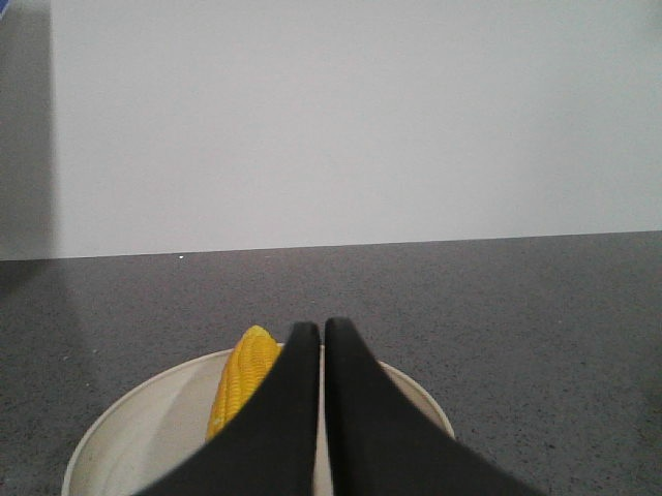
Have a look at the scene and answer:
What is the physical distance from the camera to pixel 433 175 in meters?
0.672

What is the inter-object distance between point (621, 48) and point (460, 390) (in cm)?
51.7

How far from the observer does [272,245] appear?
68.3cm

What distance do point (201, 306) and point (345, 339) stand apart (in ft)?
1.382

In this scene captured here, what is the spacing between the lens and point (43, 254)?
2.182ft

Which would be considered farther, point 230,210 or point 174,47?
point 230,210

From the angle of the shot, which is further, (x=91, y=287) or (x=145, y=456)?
(x=91, y=287)

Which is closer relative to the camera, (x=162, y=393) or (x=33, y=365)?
(x=162, y=393)

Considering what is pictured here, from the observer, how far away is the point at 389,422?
0.071 metres

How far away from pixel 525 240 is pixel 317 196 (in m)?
0.285

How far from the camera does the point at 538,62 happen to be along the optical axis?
0.638 metres

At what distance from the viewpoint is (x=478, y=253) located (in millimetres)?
637

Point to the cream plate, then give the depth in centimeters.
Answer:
(145, 434), 29.9 centimeters

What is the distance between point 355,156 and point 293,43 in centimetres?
15.6

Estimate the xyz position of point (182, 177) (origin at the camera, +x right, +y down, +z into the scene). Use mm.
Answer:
(-174, -67, 651)

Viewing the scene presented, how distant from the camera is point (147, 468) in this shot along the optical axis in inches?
10.95

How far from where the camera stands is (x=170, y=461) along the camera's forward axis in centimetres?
28.7

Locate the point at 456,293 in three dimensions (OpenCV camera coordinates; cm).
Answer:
(13.9, 6.6, 52.3)
